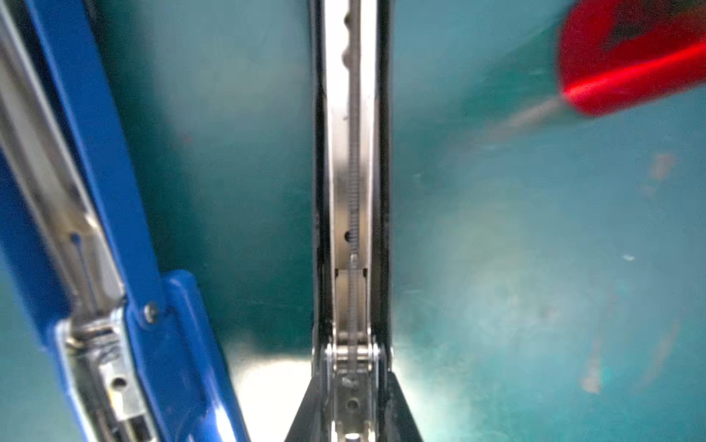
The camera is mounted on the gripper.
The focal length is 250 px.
In this image, the depth of the spot at pixel (398, 218) is roughly 10.2 centimetres.
The spot at pixel (184, 284) sits 8.8 centimetres from the camera.
The spot at pixel (255, 342) is more remote from the camera than the spot at pixel (106, 335) by 2.9 centimetres.
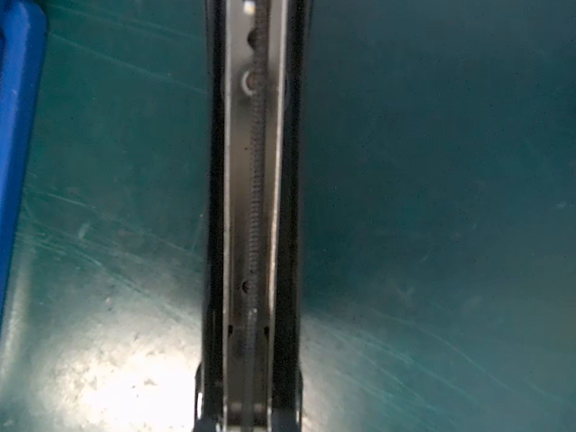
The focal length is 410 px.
In this image, the depth of the spot at pixel (188, 78) is roughly 11.3 centimetres.
The spot at pixel (551, 240) sits 12.8 centimetres from the camera.
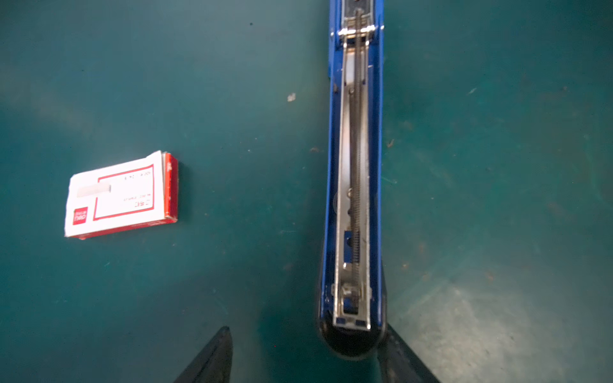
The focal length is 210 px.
In this image, the depth of the spot at pixel (289, 145) is roughly 12.9 centimetres.
The spot at pixel (298, 328) sits 10.7 centimetres from the camera.
